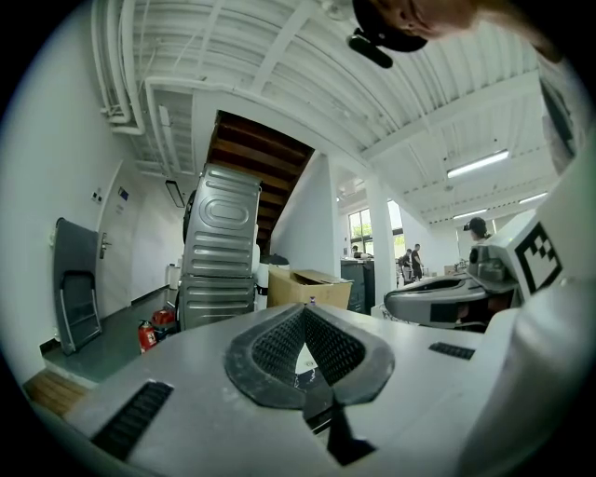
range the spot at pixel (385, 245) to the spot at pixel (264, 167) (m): 1.92
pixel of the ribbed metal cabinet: (220, 248)
